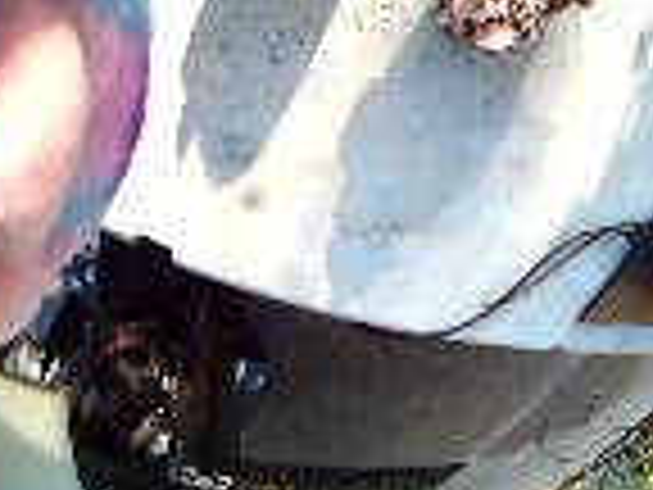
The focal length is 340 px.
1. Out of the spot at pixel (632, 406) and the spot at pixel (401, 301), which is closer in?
The spot at pixel (401, 301)
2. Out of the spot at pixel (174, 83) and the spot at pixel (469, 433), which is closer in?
The spot at pixel (174, 83)
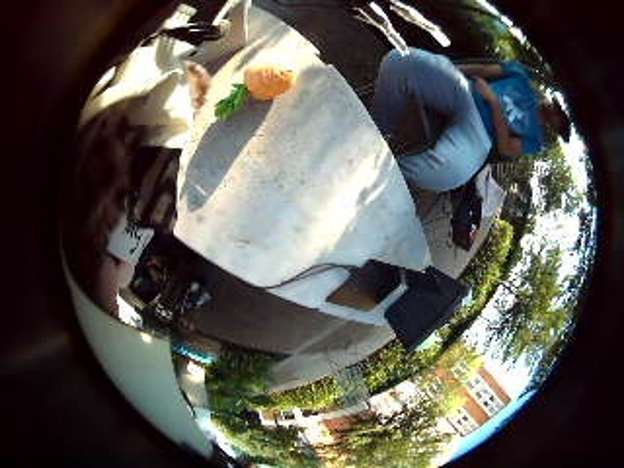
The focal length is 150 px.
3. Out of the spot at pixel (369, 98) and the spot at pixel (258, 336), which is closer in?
The spot at pixel (369, 98)
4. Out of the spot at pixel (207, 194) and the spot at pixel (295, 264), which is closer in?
The spot at pixel (207, 194)
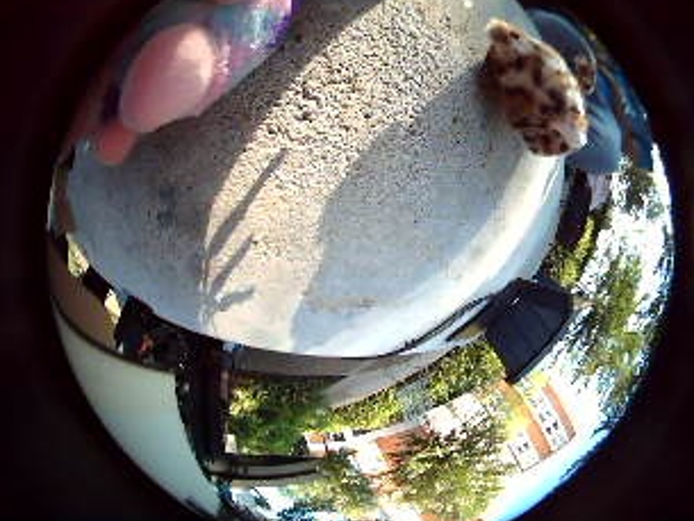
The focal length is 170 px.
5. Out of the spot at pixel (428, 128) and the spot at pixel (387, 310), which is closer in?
The spot at pixel (428, 128)
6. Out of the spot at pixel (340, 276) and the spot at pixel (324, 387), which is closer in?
The spot at pixel (340, 276)
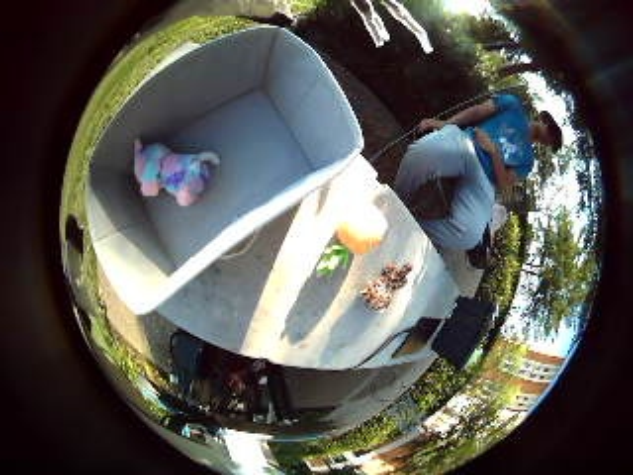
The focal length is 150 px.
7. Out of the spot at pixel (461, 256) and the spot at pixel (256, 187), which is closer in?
The spot at pixel (256, 187)
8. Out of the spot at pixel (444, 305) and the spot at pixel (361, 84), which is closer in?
The spot at pixel (444, 305)
